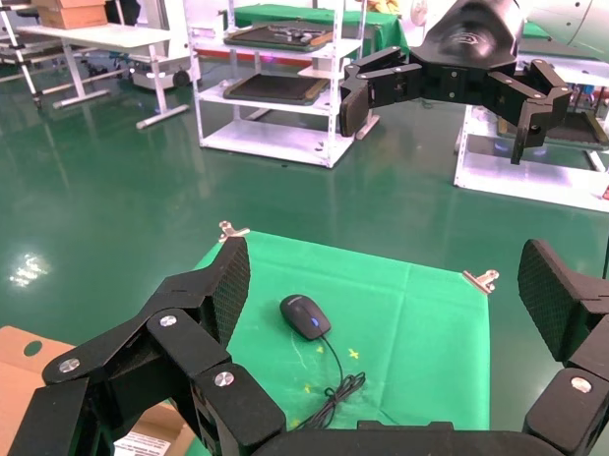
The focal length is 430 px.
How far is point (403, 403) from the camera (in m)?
0.663
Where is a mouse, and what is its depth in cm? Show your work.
Location: (303, 313)
Opposite edges: (288, 296), (320, 335)
Span in the image = sqrt((320 - 288)^2 + (335 - 296)^2) = 50 px
Real span ≈ 9.3 cm
Distance from the camera = focal length * real span / span in the image = 430 * 9.3 / 50 = 80.0 cm
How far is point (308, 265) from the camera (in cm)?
93.5
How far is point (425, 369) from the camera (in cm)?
72.1
